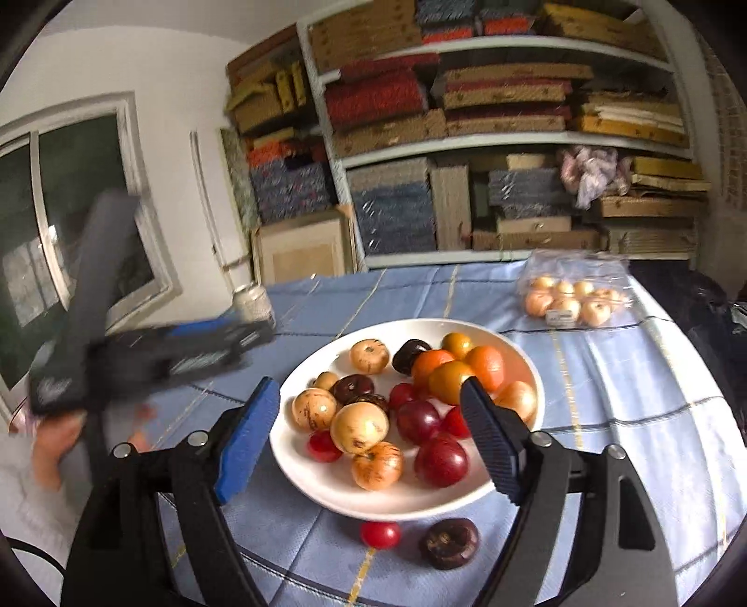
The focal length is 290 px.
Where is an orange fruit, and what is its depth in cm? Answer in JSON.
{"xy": [447, 378], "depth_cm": 22.7}
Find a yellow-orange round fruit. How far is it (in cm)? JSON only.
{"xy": [457, 344], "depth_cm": 28.8}
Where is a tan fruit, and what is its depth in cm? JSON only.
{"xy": [315, 407], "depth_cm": 25.2}
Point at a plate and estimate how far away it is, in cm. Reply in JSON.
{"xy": [330, 485], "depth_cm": 19.7}
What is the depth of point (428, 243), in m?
1.34
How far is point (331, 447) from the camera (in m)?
0.22
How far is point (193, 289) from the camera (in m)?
1.29
